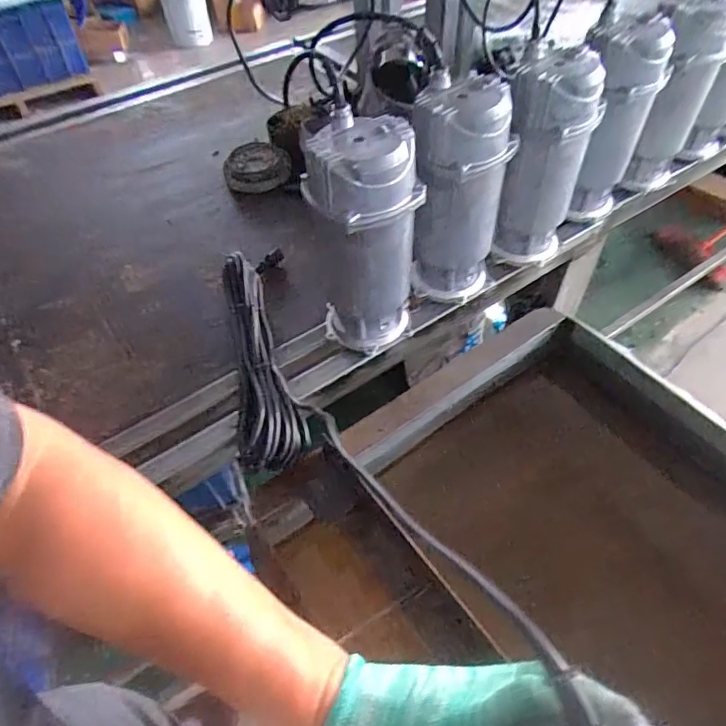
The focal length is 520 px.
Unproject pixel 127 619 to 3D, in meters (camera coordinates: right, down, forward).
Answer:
(-0.134, 0.146, 0.299)

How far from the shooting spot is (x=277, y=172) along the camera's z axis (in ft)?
3.483

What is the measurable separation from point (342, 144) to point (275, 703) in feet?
1.721

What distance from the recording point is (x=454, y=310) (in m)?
0.834

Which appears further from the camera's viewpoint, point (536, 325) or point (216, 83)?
point (216, 83)

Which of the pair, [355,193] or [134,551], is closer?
[134,551]

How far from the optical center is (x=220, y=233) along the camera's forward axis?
38.98 inches

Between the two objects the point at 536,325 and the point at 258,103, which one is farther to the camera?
the point at 258,103

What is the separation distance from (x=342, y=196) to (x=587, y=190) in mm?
520

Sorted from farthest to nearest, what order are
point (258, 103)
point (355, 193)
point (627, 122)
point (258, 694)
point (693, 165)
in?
point (258, 103) > point (693, 165) > point (627, 122) > point (355, 193) > point (258, 694)

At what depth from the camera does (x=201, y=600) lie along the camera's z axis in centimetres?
30.1

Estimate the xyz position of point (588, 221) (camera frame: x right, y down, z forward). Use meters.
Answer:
(0.409, -0.257, 0.950)

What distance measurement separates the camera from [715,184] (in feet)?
6.983

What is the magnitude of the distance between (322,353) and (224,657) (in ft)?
1.696

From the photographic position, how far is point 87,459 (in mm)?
309

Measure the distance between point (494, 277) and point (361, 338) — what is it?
0.941ft

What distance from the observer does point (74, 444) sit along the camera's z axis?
31.3cm

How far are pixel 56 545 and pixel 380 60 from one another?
1021mm

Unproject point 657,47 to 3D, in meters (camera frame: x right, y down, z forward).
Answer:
(0.409, -0.438, 0.728)

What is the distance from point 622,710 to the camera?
246 mm

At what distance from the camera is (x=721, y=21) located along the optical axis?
0.794 meters

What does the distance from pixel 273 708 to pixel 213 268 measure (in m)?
0.747

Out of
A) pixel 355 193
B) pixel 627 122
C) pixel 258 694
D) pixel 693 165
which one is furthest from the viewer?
pixel 693 165
